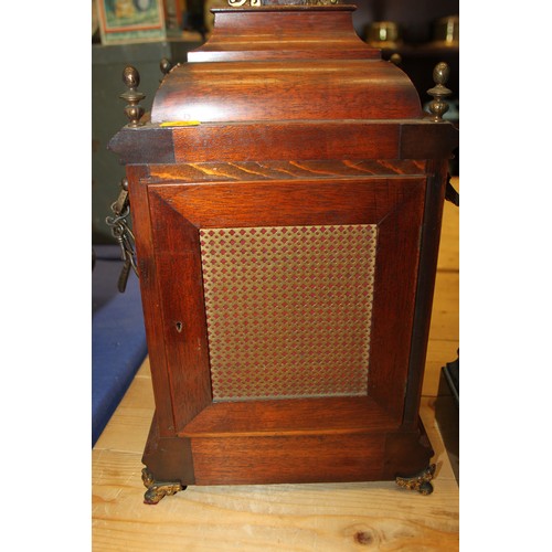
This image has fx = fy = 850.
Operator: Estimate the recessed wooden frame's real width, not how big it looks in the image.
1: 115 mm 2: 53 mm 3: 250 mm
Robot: 3: 250 mm
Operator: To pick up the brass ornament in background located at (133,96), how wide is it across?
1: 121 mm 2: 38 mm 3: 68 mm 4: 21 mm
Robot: 4: 21 mm
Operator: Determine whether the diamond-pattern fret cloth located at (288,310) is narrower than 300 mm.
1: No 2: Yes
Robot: 2: Yes
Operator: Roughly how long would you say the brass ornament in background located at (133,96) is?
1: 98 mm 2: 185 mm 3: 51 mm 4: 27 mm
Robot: 3: 51 mm
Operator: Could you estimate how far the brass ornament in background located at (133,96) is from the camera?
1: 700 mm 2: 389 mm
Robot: 1: 700 mm
